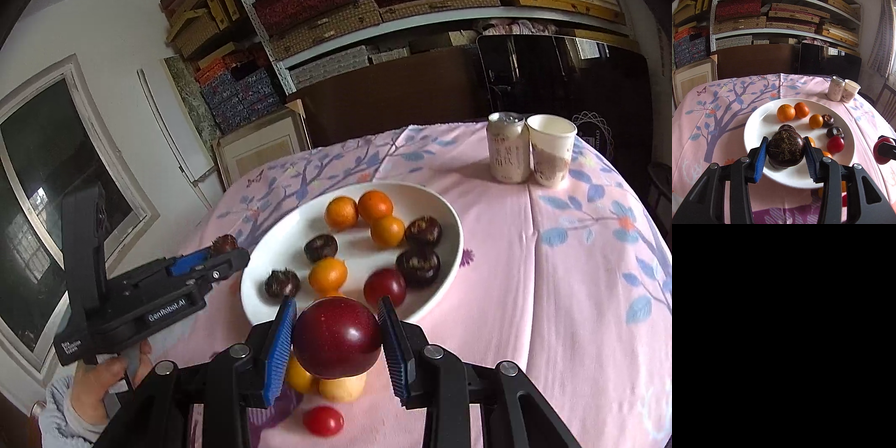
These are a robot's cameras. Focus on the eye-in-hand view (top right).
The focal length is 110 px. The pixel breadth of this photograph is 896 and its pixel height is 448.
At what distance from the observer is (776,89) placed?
419mm

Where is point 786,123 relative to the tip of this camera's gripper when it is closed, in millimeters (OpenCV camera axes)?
(6, -6, 146)

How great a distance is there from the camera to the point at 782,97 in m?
0.380

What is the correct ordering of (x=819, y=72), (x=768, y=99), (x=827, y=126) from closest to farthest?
(x=827, y=126)
(x=768, y=99)
(x=819, y=72)

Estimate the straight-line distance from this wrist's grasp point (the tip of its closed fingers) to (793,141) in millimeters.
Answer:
28

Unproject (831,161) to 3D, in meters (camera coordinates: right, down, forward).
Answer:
(0.038, 0.039, 0.071)

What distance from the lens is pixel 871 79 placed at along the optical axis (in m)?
1.059

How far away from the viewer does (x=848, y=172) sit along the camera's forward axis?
0.061m

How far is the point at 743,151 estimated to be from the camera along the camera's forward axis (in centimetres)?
20.7

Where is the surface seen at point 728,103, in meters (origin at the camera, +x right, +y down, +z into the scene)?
(-0.191, -0.028, 0.327)

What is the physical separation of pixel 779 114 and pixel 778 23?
3.405ft

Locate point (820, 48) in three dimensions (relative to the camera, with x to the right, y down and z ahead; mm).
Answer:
(389, -683, 940)

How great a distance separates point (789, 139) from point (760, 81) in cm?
40.9

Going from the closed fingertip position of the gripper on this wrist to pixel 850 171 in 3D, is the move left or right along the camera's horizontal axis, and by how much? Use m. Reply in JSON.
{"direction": "right", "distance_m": 0.050}

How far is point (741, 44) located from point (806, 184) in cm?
118.5

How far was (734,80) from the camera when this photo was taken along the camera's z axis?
46.4cm

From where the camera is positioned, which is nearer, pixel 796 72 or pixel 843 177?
pixel 843 177

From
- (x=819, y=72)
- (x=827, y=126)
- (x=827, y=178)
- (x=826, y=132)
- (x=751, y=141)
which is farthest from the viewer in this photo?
(x=819, y=72)

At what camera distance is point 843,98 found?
404mm

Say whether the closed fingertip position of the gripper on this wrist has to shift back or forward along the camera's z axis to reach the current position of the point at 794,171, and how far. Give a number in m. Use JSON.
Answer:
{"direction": "forward", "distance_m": 0.044}

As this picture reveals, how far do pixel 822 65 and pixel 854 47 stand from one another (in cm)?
71.5

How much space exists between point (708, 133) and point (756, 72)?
926 mm

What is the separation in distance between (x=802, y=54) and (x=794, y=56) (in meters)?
0.103

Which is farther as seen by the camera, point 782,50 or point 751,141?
point 782,50

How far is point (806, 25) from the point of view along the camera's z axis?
2.858 feet

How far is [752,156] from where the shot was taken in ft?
0.279

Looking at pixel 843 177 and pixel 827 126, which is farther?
pixel 827 126
